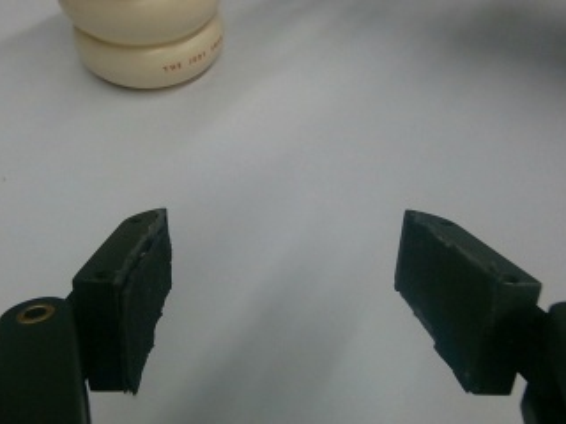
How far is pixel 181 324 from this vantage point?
0.172 m

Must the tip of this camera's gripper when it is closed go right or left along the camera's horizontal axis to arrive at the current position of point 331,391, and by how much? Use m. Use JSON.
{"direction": "right", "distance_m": 0.020}

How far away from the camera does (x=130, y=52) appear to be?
229 millimetres

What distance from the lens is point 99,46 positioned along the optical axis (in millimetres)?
230

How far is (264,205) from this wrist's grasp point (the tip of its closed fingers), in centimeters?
10.2

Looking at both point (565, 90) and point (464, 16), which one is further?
point (464, 16)

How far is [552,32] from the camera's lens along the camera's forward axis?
0.352m

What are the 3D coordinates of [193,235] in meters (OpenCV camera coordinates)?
(-0.047, 0.013, 0.198)

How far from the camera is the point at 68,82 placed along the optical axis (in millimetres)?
251

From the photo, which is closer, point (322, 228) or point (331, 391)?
point (331, 391)

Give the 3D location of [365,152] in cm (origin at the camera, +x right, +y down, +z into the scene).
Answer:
(5.1, -3.7, 24.6)

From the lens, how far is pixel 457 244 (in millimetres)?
83

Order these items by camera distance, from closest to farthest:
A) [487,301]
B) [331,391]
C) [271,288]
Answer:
[487,301], [331,391], [271,288]

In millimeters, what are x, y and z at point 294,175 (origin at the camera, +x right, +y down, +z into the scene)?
(6, -21, 229)

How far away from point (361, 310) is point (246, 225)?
7.2 centimetres

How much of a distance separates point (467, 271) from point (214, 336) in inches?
4.84

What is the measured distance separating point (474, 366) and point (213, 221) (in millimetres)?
151

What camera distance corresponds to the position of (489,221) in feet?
0.749

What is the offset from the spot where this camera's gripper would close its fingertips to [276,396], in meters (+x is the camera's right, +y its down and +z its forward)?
(-0.003, 0.070, 0.047)

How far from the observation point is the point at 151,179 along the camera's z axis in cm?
21.5

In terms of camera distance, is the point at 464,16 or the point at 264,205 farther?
the point at 464,16

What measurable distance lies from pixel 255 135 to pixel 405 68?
139 mm

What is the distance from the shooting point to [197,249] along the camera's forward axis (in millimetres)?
194

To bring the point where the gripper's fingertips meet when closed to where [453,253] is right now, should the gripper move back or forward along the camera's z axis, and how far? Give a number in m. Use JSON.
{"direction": "back", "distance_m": 0.031}

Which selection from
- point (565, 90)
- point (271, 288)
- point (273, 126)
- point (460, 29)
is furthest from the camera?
point (460, 29)
